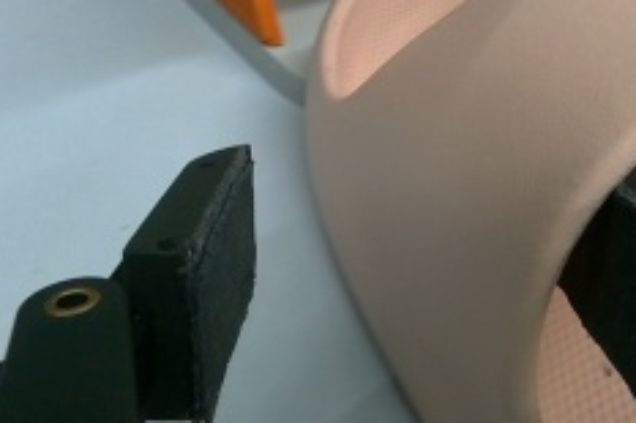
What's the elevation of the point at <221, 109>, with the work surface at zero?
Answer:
About 0.000m
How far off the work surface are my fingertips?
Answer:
About 0.050m
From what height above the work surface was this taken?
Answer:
About 0.131m
